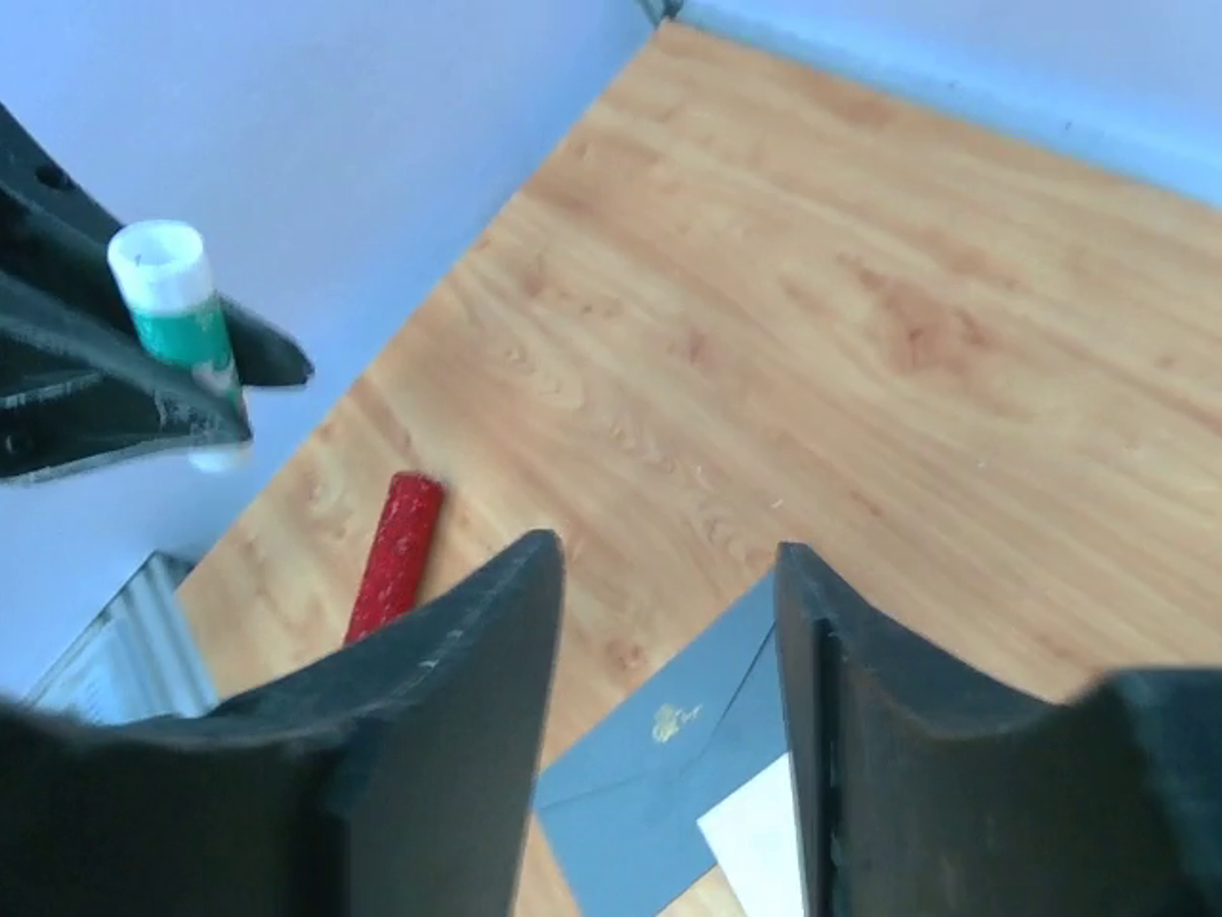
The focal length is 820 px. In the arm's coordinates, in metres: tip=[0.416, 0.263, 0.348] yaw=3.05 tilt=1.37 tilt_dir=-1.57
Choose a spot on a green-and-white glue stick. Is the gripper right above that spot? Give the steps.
Green-and-white glue stick: at (157, 249)
Where the gripper would land: (950, 761)
Offset right in the image ~ -0.116 m
Offset up in the image ~ 0.079 m
Image right, in the arm's axes = (cos(yaw), sin(yaw)) = (cos(3.05), sin(3.05)) = (-0.996, 0.091)
Image up, in the arm's axes = (-sin(yaw), cos(yaw)) = (-0.091, -0.996)
Move = offset right * image right + offset up * image up = -0.116 * (-0.996, 0.091) + 0.079 * (-0.091, -0.996) = (0.108, -0.089) m
Target = tip + move = (0.416, 0.263) + (0.108, -0.089) = (0.524, 0.174) m
Distance to move = sqrt(0.108**2 + (-0.089)**2) = 0.140 m
Lined up (within 0.02 m)? 0.140 >= 0.02, so no
